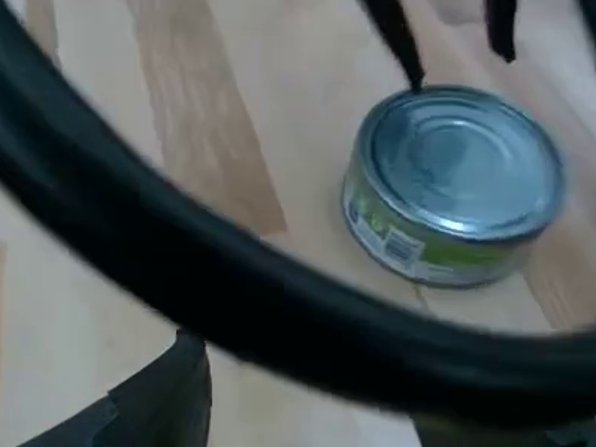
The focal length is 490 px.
how should the end effector move to reach the green-label tin at x=454, y=186, relative to itself
Round it.
right by 6 centimetres, then up by 2 centimetres, then forward by 9 centimetres
